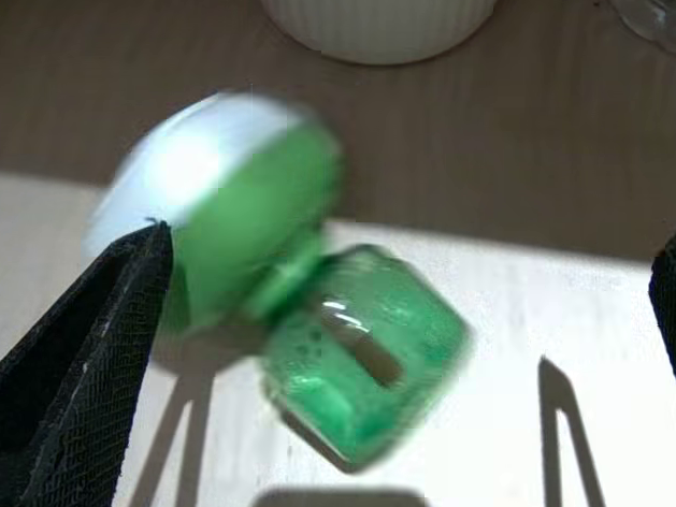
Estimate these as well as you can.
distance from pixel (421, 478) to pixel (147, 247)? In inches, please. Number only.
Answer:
4.1
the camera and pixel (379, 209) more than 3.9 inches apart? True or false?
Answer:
true
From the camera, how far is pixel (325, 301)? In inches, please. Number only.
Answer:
6.3
